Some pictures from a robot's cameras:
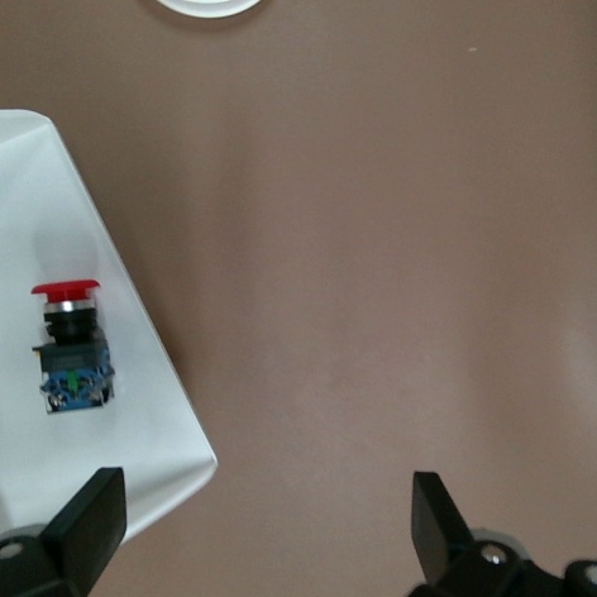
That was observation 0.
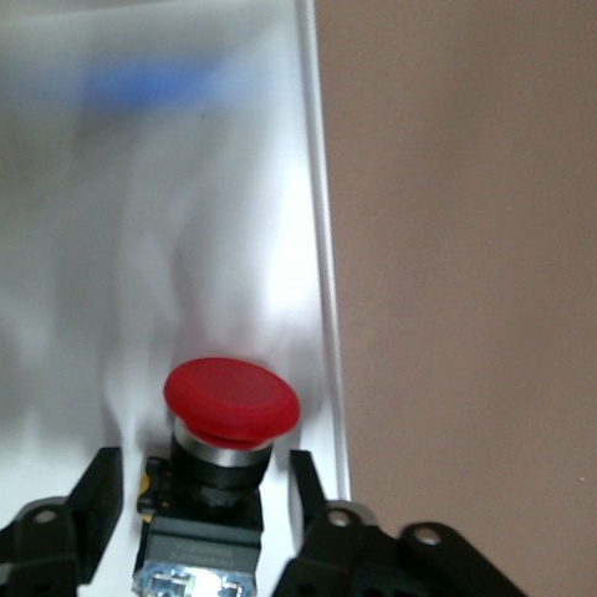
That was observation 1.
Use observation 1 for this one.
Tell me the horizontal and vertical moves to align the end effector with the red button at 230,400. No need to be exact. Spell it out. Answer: Right: one centimetre; up: three centimetres
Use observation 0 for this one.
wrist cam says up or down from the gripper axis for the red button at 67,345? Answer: Up
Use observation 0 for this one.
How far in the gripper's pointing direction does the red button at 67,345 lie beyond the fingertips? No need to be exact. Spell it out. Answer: Fourteen centimetres
